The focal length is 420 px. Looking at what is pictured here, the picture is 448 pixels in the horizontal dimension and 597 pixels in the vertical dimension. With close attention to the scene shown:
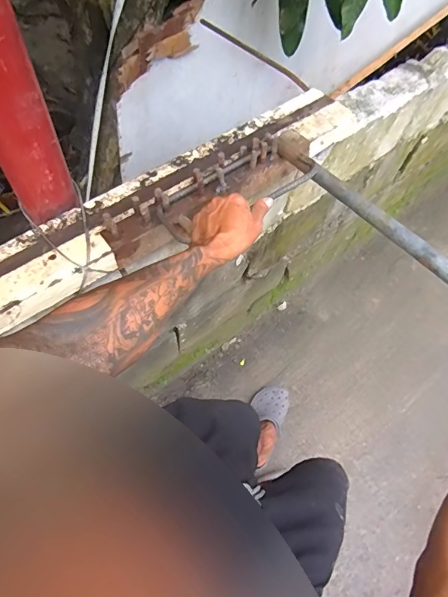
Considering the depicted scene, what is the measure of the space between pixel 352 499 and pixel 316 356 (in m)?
0.462

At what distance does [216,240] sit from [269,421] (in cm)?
91.3

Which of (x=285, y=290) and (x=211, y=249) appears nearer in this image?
(x=211, y=249)

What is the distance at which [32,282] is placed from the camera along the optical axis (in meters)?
0.601

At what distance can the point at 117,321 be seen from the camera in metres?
0.400

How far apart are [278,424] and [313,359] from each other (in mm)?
292

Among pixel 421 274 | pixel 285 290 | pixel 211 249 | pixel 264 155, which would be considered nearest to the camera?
pixel 211 249

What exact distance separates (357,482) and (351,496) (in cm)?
4.5

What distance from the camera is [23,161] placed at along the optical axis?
0.565 meters

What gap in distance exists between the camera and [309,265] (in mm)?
1403

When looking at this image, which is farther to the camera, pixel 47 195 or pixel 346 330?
pixel 346 330

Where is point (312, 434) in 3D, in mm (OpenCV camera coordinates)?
(290, 447, 1382)

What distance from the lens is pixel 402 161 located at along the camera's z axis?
1228mm

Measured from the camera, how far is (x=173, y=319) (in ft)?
3.298

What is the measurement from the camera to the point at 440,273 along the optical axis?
53.7 cm

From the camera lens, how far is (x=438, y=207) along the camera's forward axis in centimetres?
179.9

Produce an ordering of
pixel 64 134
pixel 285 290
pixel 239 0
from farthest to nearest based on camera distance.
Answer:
pixel 64 134 → pixel 285 290 → pixel 239 0

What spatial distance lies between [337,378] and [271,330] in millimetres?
280

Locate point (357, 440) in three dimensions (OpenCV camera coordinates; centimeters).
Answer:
(43.7, 46.8, 138.4)

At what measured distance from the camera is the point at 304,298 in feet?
5.198

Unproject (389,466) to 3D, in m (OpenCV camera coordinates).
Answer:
(0.522, 0.534, 1.341)

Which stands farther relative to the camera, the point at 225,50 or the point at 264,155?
the point at 225,50

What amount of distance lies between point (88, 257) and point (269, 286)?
0.774m
